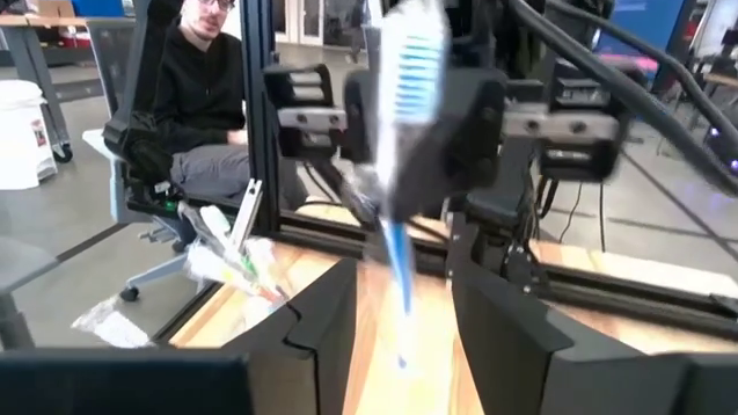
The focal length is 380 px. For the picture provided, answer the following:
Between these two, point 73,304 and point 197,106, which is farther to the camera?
point 73,304

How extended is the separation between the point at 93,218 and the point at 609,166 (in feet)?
8.60

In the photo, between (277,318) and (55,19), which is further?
(55,19)

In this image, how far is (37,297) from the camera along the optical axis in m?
1.59

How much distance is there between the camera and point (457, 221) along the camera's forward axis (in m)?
0.68

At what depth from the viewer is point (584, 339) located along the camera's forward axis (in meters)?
0.06

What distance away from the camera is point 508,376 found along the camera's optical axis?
7.1 centimetres

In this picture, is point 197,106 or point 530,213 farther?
point 197,106

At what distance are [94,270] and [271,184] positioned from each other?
1.68 metres

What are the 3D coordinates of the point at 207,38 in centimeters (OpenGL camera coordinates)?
(-55.5, 58.0, -128.6)

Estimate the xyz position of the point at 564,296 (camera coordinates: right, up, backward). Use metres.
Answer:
(0.284, -0.129, -0.542)

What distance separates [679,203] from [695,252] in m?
0.98

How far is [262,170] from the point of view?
1.902ft

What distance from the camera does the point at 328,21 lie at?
181.34 inches

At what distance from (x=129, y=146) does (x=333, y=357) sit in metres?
0.70

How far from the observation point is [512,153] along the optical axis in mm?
489

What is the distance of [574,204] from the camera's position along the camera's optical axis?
294.7cm

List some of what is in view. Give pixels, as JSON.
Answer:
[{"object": "blurred blue-bristled toothbrush", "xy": [404, 103]}]
